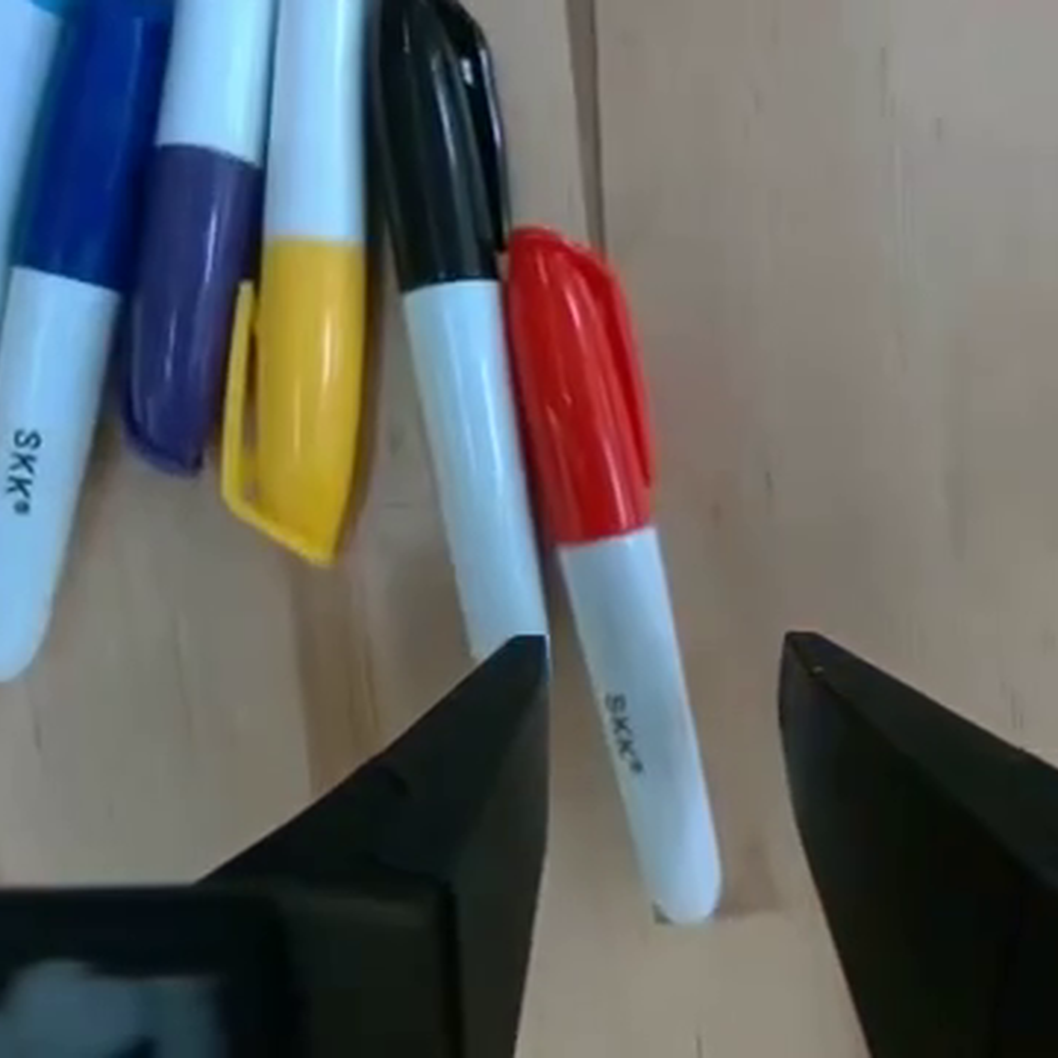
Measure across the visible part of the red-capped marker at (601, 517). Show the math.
Actual size ≈ 8.7 cm
Opposite edges: (554, 233), (668, 917)
Size in the image = sqrt((668 - 554)^2 + (917 - 233)^2) = 693 px
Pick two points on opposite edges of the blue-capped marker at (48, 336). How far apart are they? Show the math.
Actual size ≈ 1.2 cm
Opposite edges: (3, 328), (107, 347)
Size in the image = sqrt((107 - 3)^2 + (347 - 328)^2) = 106 px
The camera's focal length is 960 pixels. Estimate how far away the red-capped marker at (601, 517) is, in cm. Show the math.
Distance = focal length * actual size / size in the image = 960 * 8.7 / 693 = 12.1 cm
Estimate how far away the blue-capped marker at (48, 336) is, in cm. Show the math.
Distance = focal length * actual size / size in the image = 960 * 1.2 / 106 = 10.9 cm
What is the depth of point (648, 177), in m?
0.124
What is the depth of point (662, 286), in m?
0.125
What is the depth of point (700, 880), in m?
0.122
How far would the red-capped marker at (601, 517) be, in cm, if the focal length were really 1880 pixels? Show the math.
Distance = focal length * actual size / size in the image = 1880 * 8.7 / 693 = 23.6 cm
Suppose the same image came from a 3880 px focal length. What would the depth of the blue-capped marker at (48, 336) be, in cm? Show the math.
Distance = focal length * actual size / size in the image = 3880 * 1.2 / 106 = 43.9 cm
